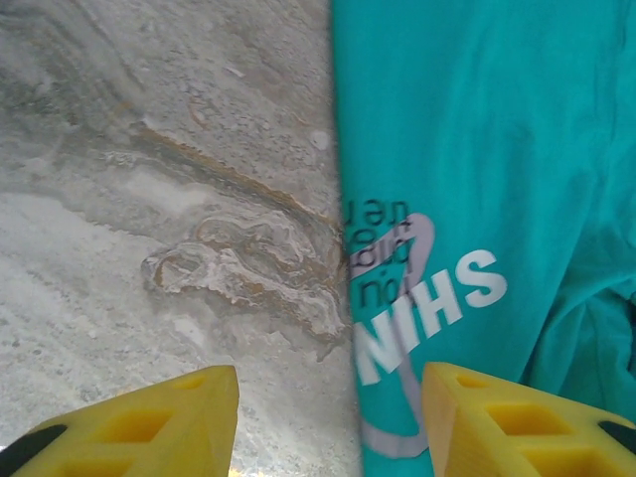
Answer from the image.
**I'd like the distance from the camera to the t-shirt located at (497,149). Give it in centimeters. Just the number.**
25

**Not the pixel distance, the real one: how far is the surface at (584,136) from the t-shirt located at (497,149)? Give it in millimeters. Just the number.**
80

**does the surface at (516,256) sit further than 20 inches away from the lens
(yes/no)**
No.

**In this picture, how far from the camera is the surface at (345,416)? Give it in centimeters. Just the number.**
21

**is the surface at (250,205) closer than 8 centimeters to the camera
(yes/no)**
No.

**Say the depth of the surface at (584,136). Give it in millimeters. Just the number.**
271

